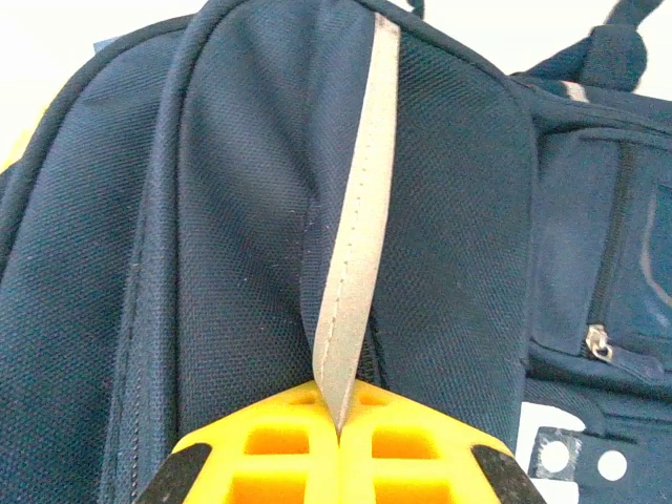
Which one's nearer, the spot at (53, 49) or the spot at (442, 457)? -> Closer: the spot at (442, 457)
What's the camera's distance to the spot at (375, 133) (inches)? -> The camera is 3.3 inches from the spot at (375, 133).
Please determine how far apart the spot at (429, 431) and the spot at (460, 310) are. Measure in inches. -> Best guess: 1.8 inches.
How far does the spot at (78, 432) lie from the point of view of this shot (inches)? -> About 3.3 inches.
